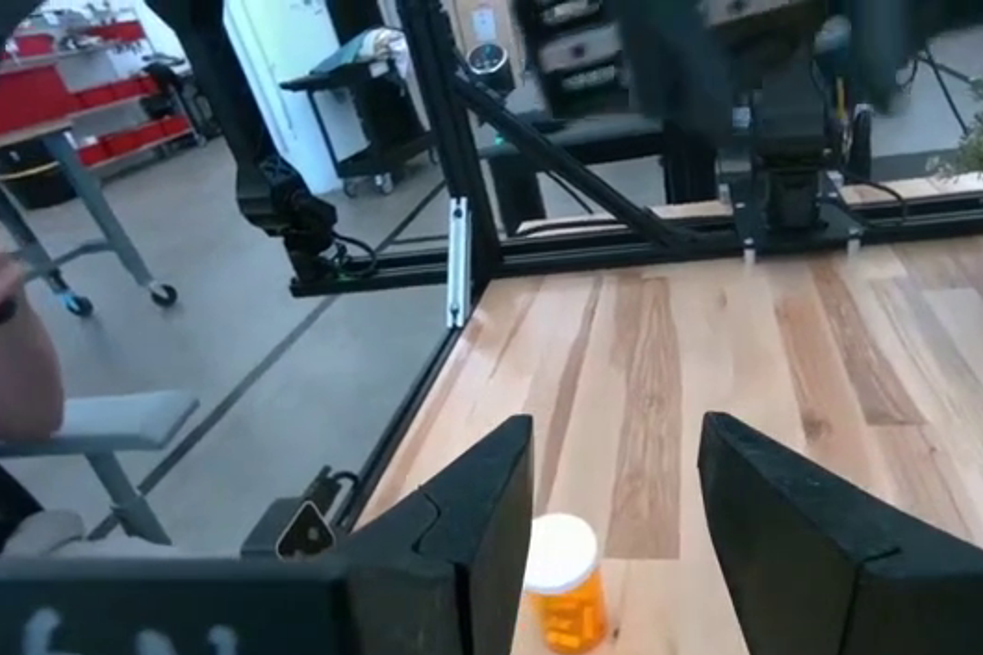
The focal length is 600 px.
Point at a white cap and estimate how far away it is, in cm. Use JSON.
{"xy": [564, 546], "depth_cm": 30.3}
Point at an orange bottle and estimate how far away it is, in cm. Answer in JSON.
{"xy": [564, 587], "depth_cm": 29.0}
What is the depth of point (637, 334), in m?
0.582
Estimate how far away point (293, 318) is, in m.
2.735
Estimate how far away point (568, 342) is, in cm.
59.2
